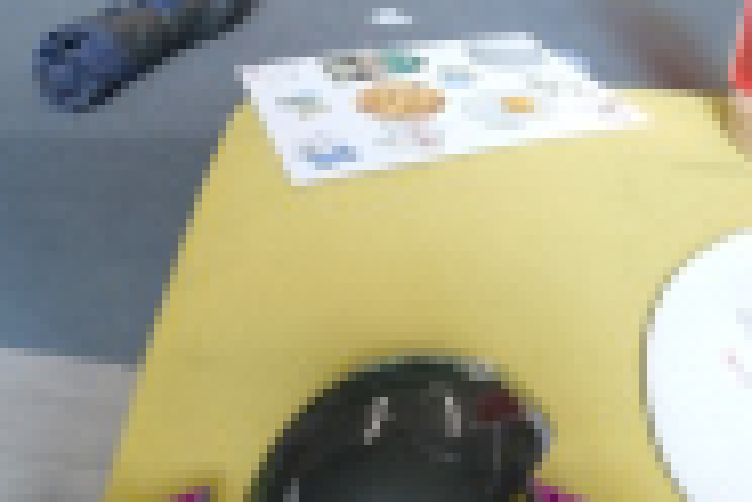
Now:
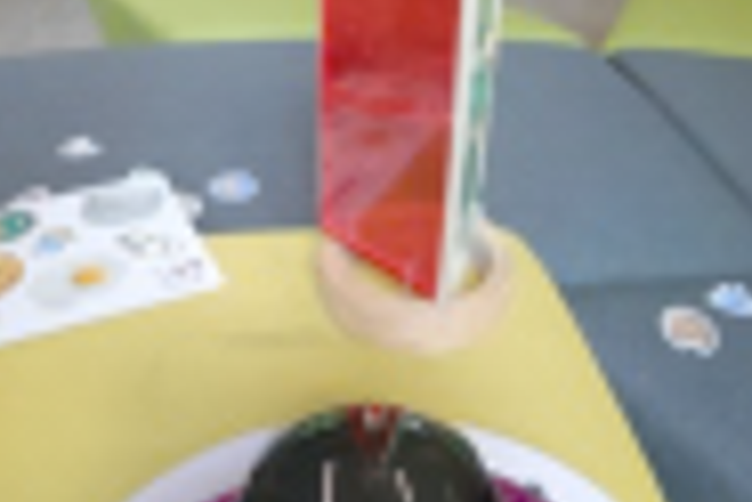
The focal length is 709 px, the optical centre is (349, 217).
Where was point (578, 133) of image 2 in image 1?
out of view
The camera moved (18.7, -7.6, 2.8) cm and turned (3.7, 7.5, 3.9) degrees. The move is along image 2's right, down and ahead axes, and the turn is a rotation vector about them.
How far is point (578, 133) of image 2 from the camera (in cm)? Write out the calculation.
In image 1: out of view, so can't triangulate
Depth ≈ 66.0 cm
